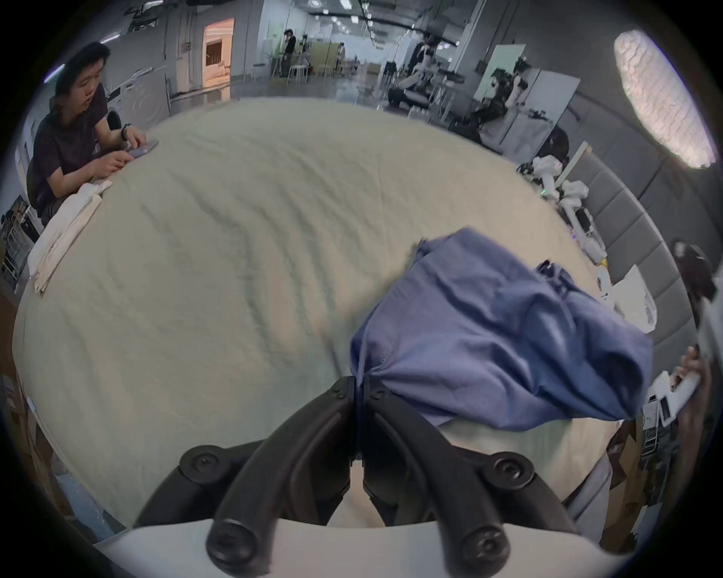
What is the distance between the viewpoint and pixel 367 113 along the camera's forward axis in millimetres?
553

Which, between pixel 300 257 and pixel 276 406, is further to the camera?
pixel 300 257

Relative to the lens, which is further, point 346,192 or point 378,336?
point 346,192

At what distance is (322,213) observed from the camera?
0.778 feet

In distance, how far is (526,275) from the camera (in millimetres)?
209

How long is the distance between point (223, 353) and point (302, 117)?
0.570 meters

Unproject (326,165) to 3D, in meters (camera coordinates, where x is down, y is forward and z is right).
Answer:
(-0.196, 0.297, -0.056)

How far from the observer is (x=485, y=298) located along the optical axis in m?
0.206

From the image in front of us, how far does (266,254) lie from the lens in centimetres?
19.3

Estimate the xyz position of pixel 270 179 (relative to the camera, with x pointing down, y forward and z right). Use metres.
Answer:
(-0.153, 0.253, -0.126)

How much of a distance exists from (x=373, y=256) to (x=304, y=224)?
3.30 inches

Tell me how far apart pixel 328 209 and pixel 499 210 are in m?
0.362

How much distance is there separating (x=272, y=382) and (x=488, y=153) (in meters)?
1.019

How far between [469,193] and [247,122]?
1.797 ft

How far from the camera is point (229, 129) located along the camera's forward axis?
13.35 inches

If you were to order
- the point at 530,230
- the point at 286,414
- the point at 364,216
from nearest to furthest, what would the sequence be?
1. the point at 286,414
2. the point at 364,216
3. the point at 530,230

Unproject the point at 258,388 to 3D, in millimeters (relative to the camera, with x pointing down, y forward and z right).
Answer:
(73, 134, -76)

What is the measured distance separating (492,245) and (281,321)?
0.257 metres

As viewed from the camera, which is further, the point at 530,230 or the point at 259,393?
the point at 530,230

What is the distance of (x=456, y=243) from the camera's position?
0.801 ft

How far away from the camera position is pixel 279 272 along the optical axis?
0.187m

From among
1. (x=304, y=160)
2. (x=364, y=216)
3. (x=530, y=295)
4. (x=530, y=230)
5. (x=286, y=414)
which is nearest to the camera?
(x=286, y=414)

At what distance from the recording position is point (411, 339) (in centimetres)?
16.4
